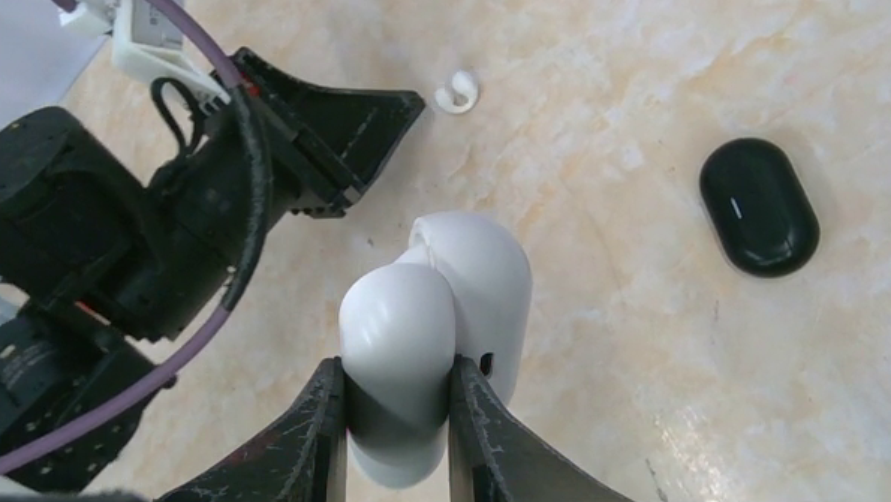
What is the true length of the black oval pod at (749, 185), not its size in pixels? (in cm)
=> about 6.6 cm
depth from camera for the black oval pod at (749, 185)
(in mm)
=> about 291 mm
